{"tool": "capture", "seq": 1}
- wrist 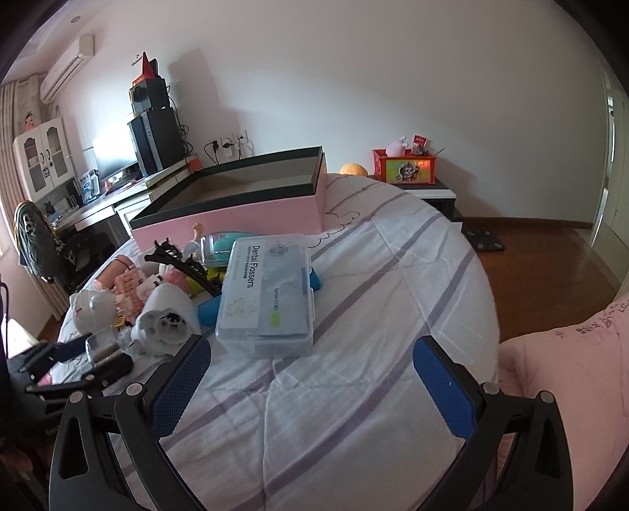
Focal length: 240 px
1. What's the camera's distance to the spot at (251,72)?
102.4cm
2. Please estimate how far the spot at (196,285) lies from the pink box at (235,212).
9.7cm
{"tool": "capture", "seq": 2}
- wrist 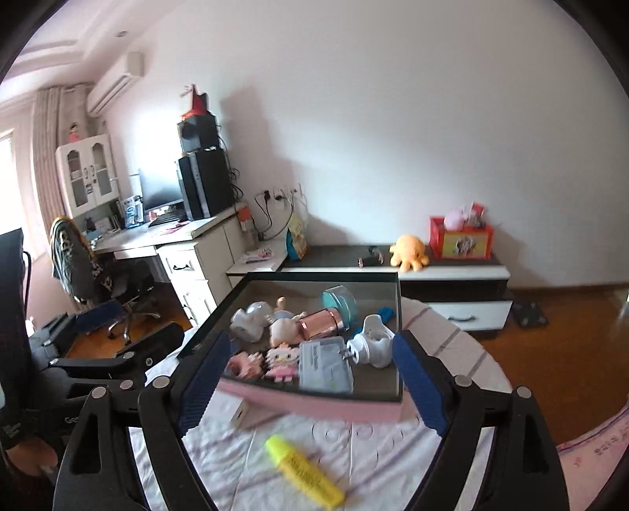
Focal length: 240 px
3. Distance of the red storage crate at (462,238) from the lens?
103.4cm
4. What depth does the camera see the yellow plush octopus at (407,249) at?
106.6cm
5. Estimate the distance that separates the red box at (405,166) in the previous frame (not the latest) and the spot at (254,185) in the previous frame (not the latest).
98.9cm
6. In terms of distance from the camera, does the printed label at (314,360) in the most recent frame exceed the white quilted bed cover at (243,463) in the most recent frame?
Yes
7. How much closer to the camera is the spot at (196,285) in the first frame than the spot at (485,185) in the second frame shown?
83.5cm
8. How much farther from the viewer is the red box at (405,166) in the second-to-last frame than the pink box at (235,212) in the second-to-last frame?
86.8cm
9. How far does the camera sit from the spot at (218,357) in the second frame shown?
9.5cm
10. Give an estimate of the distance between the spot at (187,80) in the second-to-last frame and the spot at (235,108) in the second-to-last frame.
41.3cm
